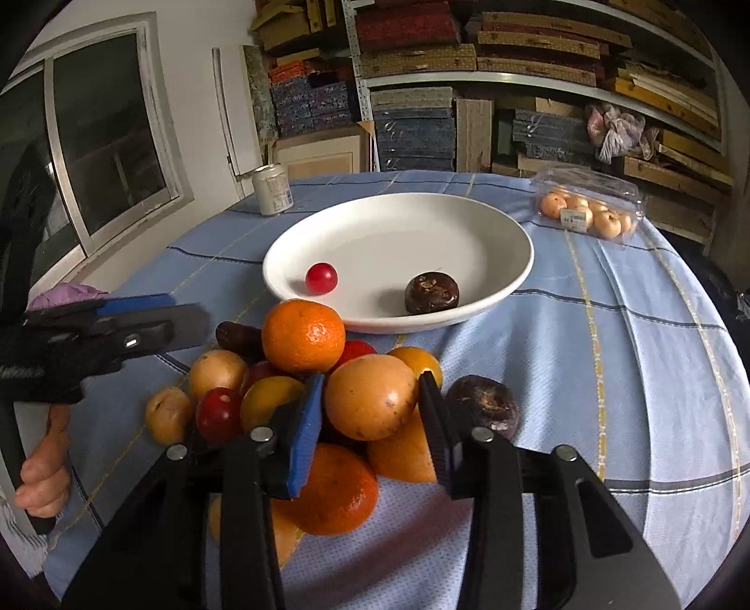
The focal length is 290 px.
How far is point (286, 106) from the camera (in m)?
1.33
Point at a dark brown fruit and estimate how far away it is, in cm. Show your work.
Pixel: (431, 291)
Edges: (404, 296), (458, 287)
Span in the image = √((458 − 404)² + (296 − 287)²) = 55 px
True span ≈ 3.9 cm
Depth = focal length × true span ÷ span in the image = 290 × 3.9 ÷ 55 = 20.6 cm
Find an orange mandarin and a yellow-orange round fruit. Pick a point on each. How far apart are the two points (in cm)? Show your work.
Orange mandarin: at (303, 336), depth ≈ 13.9 cm
Yellow-orange round fruit: at (371, 397), depth ≈ 10.3 cm
Offset in the image plane ≈ 3.8 cm
Depth offset = 13.9 − 10.3 = 3.6 cm
Distance = √(offset in the image plane² + depth offset²) = √(3.8² + 3.6²) = 5.2 cm
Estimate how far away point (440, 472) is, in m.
0.07
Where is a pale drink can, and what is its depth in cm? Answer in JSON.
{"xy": [273, 189], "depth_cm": 45.2}
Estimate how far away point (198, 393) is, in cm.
15.5
